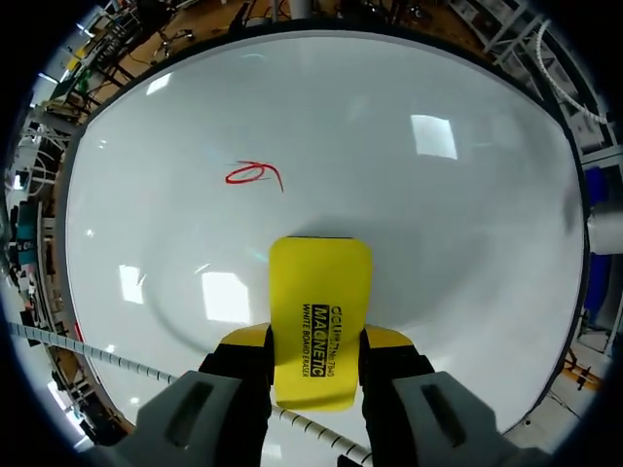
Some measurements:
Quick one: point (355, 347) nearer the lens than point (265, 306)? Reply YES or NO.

YES

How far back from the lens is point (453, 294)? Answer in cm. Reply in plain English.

Its depth is about 11.8 centimeters.

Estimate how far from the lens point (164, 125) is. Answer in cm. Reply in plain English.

It's about 12.7 centimeters away.

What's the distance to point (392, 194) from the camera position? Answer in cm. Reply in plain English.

Estimated at 12.0 centimeters.

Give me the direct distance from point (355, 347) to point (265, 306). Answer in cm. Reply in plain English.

I get 6.4 centimeters.

